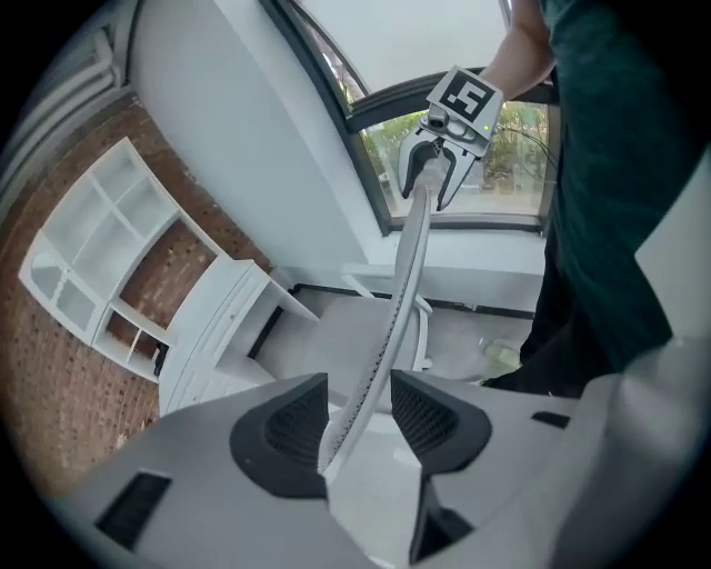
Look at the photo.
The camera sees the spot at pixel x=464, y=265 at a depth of 0.702 m.
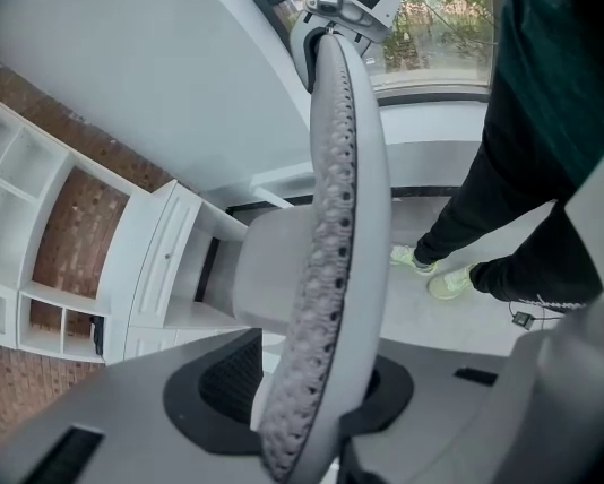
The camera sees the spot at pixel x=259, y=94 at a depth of 0.481 m.
